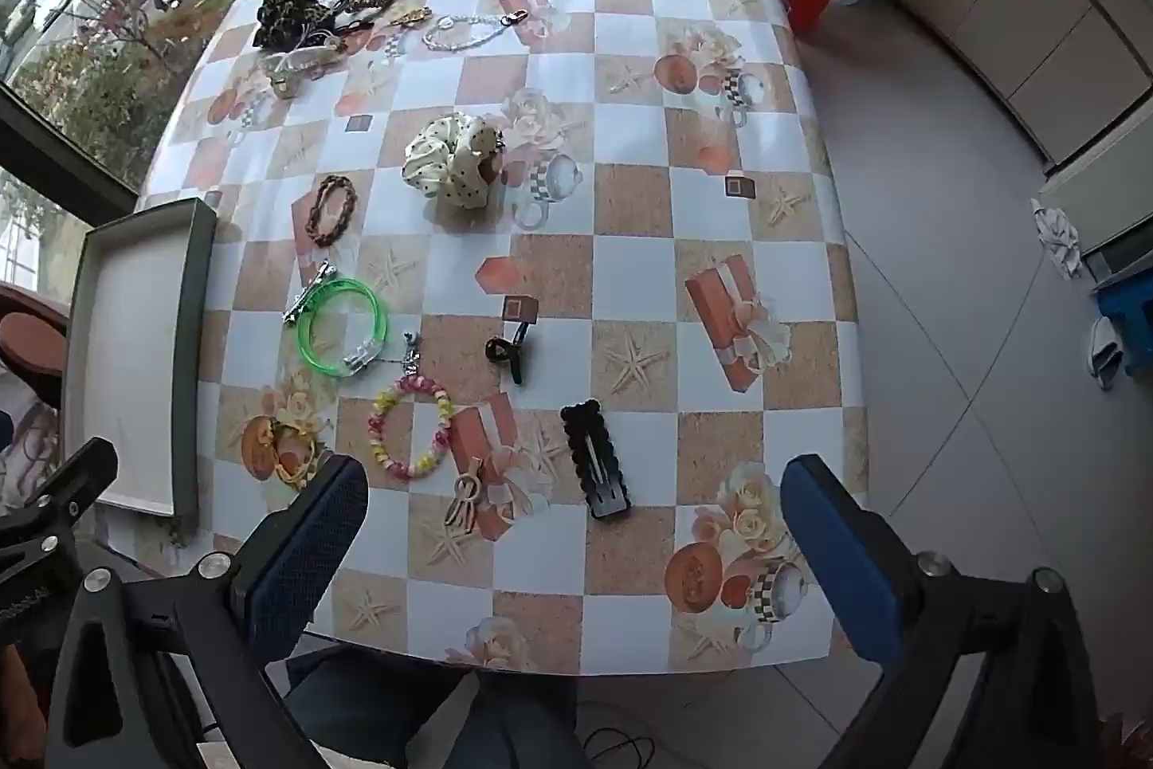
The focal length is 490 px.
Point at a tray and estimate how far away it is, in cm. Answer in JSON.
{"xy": [153, 300], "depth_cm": 36.2}
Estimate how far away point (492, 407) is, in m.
0.344
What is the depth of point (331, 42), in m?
0.434
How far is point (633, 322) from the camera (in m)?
0.358
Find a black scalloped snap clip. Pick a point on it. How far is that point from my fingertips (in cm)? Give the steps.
Where the fingertips would meet: at (576, 456), depth ≈ 12.9 cm
Black scalloped snap clip: at (591, 447), depth ≈ 33.2 cm
Forward = object depth − fingertip depth = 33.2 − 12.9 = 20.3 cm
Right of the fingertips ≈ 1.2 cm
Down from the fingertips ≈ 5.1 cm
Straight-line distance = √(forward² + right² + down²) = √(20.3² + 1.2² + 5.1²) = 21.0 cm
